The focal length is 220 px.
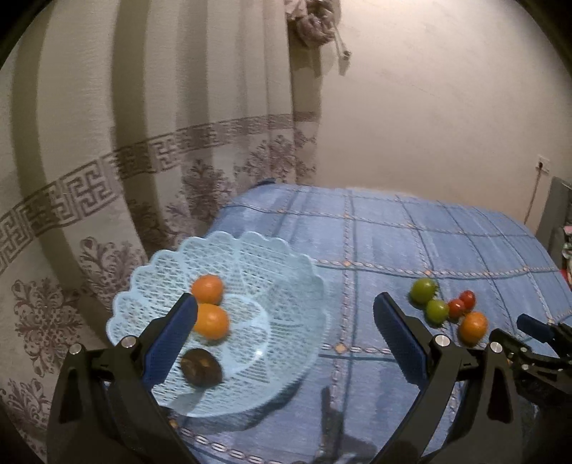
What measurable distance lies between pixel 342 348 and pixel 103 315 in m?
0.31

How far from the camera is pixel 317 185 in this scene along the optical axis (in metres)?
1.19

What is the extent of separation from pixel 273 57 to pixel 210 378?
0.76 m

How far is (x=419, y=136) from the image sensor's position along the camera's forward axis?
34.59 inches

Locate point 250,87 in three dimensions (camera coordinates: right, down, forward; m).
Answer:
(-0.091, -0.402, 0.497)

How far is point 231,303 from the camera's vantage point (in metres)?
0.25

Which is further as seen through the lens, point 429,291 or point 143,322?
point 429,291

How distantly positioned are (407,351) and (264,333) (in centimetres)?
16.7

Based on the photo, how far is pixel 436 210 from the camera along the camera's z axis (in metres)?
0.43

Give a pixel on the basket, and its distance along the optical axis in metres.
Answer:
(304, 275), 0.225 metres

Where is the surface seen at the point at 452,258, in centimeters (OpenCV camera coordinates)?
(28.4, 3.9, 29.1)

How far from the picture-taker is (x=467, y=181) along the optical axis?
876 millimetres

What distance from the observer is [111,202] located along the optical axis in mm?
176

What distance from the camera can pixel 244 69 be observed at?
45.4 centimetres

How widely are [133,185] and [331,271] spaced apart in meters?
0.32

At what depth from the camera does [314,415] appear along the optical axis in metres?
0.14

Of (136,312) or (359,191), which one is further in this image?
(359,191)

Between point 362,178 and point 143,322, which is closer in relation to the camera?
point 143,322

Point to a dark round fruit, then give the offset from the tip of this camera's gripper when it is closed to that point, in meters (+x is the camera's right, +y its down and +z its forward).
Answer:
(200, 367), offset (-0.069, 0.075, 0.019)
